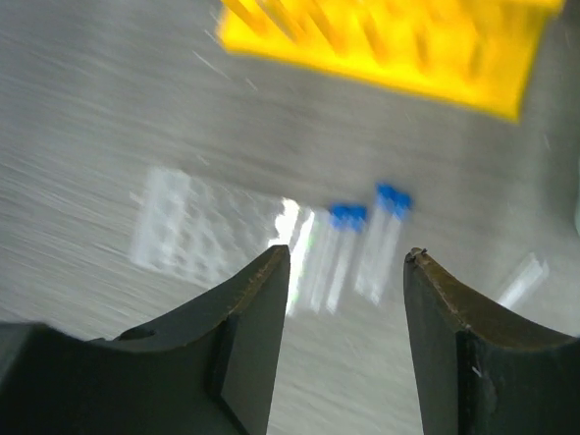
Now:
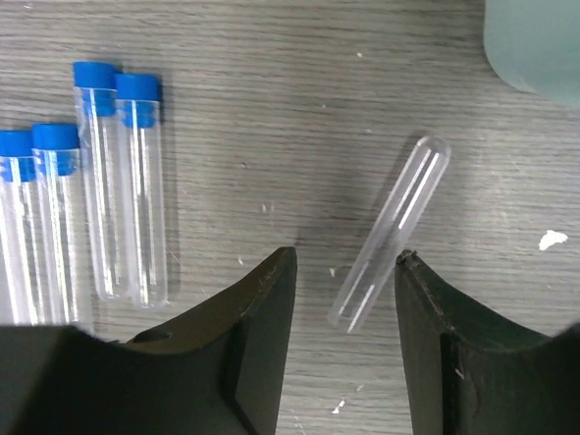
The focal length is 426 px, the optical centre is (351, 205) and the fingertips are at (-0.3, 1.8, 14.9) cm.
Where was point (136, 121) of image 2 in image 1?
[395, 215]
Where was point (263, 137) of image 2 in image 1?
[452, 236]
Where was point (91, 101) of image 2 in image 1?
[380, 202]
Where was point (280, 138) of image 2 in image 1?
[460, 238]
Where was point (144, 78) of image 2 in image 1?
[405, 196]
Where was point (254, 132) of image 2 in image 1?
[449, 232]
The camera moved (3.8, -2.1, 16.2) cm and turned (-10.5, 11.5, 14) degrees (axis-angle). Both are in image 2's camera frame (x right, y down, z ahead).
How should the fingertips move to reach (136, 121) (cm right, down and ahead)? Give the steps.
In image 1: (395, 215)
Lens distortion: small
With the camera's turn undone = (395, 215) rotated by (10.5, -11.5, -14) degrees = (301, 136)
Disparity in x = 301 − 136 = 165 px
Pixels from centre = 301 − 351 = -50 px
Depth = (focal length × move right − pixels from centre × move ahead) / disparity = (426 × 3.8 − (-50) × 16.2) / 165 = (1618.8 − (-810)) / 165 = 2428.8 / 165 = 14.7 cm
Right of the camera = (x − centre x) × depth / focal length = (136 − 351) × 14.7 / 426 = -7.4 cm
Down from the camera = (y − centre y) × depth / focal length = (121 − 205) × 14.7 / 426 = -2.9 cm
Offset = (right, down, depth) − fingertips = (-7.4, -2.9, 14.7) − (-0.3, 1.8, 14.9) = (-7.1, -4.7, -0.2) cm
Between the fingers? no
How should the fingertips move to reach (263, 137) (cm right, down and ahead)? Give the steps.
In image 1: (452, 236)
Lens distortion: small
With the camera's turn undone = (452, 236) rotated by (10.5, -11.5, -14) degrees = (361, 144)
Disparity in x = 361 − 263 = 98 px
Pixels from centre = 361 − 351 = 10 px
Depth = (focal length × move right − pixels from centre × move ahead) / disparity = (426 × 3.8 − 10 × 16.2) / 98 = (1618.8 − 162) / 98 = 1456.8 / 98 = 14.9 cm
Right of the camera = (x − centre x) × depth / focal length = (263 − 351) × 14.9 / 426 = -3.1 cm
Down from the camera = (y − centre y) × depth / focal length = (137 − 205) × 14.9 / 426 = -2.4 cm
Offset = (right, down, depth) − fingertips = (-3.1, -2.4, 14.9) − (-0.3, 1.8, 14.9) = (-2.8, -4.2, 0.0) cm
Between the fingers? no
